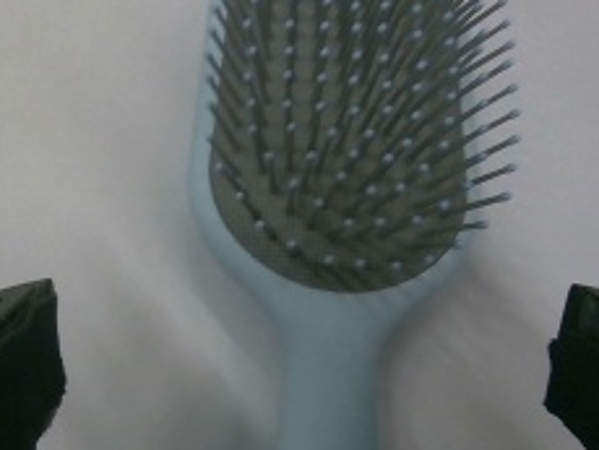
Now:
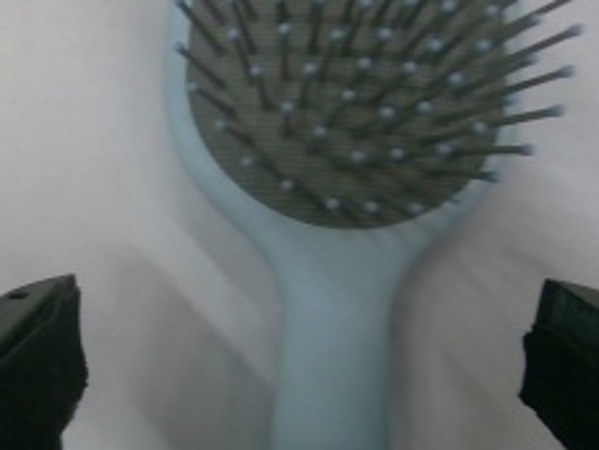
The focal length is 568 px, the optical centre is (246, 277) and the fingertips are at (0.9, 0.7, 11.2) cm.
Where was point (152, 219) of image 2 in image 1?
[169, 287]
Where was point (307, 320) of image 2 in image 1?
[305, 370]
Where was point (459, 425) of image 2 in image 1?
out of view
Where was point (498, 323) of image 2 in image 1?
[475, 388]
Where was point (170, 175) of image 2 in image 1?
[188, 251]
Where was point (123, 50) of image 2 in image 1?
[154, 148]
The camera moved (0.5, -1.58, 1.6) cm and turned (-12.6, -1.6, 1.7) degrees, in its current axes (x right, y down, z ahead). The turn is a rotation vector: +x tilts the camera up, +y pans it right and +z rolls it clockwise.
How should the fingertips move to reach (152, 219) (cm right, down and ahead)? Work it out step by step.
Same point in image 1: (169, 287)
Lens distortion: small
Corrected for the turn = (169, 287) rotated by (12.6, 1.6, -1.7) degrees = (182, 163)
Parallax in y = 163 - 219 = -56 px
Pixels from centre = 163 - 277 = -114 px
Depth = (focal length * move down - pixels from centre * move ahead) / parallax = (568 * (-1.58) - (-114) * 1.6) / (-56) = (-897.44 - (-182.4)) / (-56) = -715.04 / (-56) = 12.8 cm
Right of the camera = (x - centre x) * depth / focal length = (152 - 246) * 12.8 / 568 = -2.1 cm
Down from the camera = (y - centre y) * depth / focal length = (219 - 277) * 12.8 / 568 = -1.3 cm
From the fingertips = (right, down, depth) - fingertips = (-2.1, -1.3, 12.8) - (0.9, 0.7, 11.2) = (-3.0, -2.0, 1.6) cm
Between the fingers? no
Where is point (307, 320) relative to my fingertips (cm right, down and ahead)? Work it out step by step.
Same point in image 1: (305, 370)
Lens distortion: small
Corrected for the turn = (305, 370) rotated by (12.6, 1.6, -1.7) degrees = (321, 242)
Parallax in y = 242 - 320 = -78 px
Pixels from centre = 242 - 277 = -35 px
Depth = (focal length * move down - pixels from centre * move ahead) / parallax = (568 * (-1.58) - (-35) * 1.6) / (-78) = (-897.44 - (-56)) / (-78) = -841.44 / (-78) = 10.8 cm
Right of the camera = (x - centre x) * depth / focal length = (307 - 246) * 10.8 / 568 = 1.2 cm
Down from the camera = (y - centre y) * depth / focal length = (320 - 277) * 10.8 / 568 = 0.8 cm
From the fingertips = (right, down, depth) - fingertips = (1.2, 0.8, 10.8) - (0.9, 0.7, 11.2) = (0.3, 0.1, -0.4) cm
Between the fingers? yes
